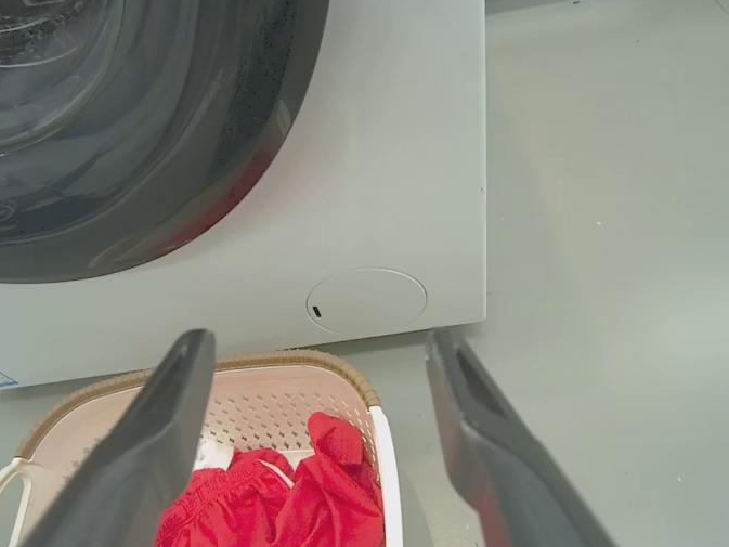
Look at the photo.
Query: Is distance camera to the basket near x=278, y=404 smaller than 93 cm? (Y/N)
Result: Y
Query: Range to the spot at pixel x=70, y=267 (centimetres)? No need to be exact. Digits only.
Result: 38
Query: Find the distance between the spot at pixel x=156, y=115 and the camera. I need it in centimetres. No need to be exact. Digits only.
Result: 32
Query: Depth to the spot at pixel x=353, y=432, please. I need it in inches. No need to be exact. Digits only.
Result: 17
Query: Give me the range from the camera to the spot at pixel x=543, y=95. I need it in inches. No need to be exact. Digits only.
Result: 31
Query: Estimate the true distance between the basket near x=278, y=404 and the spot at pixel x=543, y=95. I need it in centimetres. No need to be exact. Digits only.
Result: 59
